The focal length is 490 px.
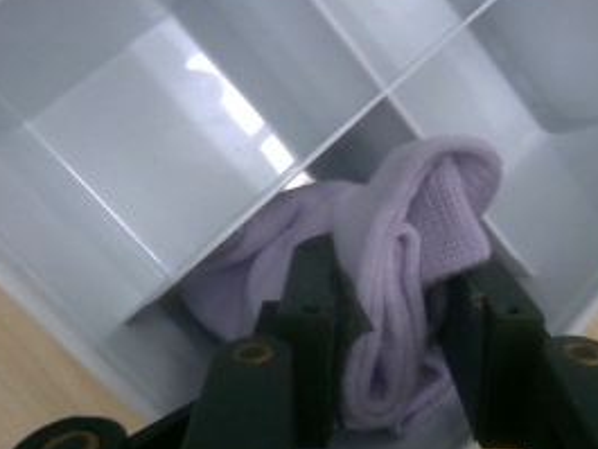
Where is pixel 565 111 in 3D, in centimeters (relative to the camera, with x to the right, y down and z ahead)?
(10.0, -4.2, 17.6)

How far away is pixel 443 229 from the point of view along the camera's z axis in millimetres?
90

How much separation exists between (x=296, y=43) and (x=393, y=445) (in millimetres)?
100

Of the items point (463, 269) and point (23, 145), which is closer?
point (463, 269)

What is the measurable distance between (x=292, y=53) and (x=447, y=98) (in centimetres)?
6.7

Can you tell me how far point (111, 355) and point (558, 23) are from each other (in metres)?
0.160

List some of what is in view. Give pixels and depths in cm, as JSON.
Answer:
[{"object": "white divided tray", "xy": [122, 116], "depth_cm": 15.3}, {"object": "crumpled lilac sock", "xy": [416, 251], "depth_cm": 9.0}]

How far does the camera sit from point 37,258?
0.301 feet

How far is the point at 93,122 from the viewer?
0.498 feet

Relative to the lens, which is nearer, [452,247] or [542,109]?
[452,247]

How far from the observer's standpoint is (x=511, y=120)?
17.9cm

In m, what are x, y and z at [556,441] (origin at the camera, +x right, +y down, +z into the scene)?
(0.035, 0.029, 0.062)

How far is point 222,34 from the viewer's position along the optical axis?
15.8 centimetres

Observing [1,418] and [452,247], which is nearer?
[452,247]

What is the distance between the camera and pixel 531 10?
15.8 centimetres

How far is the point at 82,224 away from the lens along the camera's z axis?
0.142m

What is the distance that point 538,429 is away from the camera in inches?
2.63

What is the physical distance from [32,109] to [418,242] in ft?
0.380
